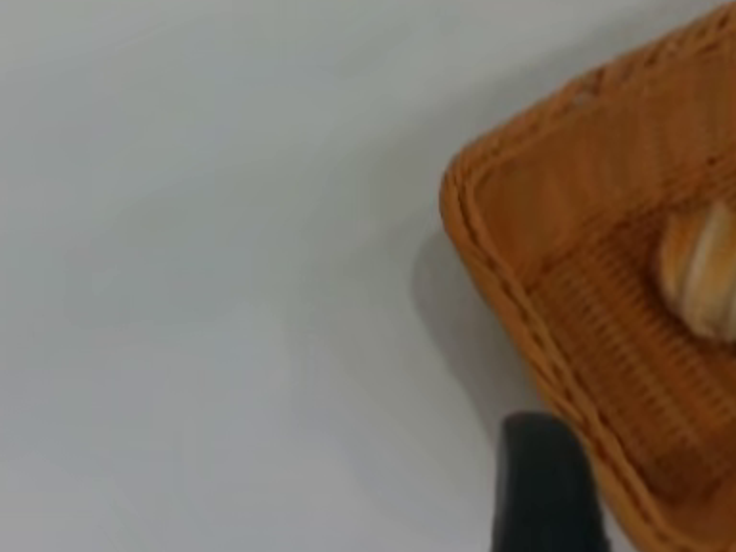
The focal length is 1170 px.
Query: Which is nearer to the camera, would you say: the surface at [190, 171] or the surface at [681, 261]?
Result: the surface at [681, 261]
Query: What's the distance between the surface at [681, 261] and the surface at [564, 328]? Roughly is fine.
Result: about 6 centimetres
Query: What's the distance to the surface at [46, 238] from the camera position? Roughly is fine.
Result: about 57 centimetres
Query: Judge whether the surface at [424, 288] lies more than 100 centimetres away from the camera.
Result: no
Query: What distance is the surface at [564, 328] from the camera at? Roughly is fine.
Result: about 54 centimetres
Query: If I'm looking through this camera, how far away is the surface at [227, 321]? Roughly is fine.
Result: about 55 centimetres
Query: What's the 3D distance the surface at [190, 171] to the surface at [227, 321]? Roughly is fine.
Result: about 9 centimetres
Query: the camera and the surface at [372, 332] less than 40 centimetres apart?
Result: no
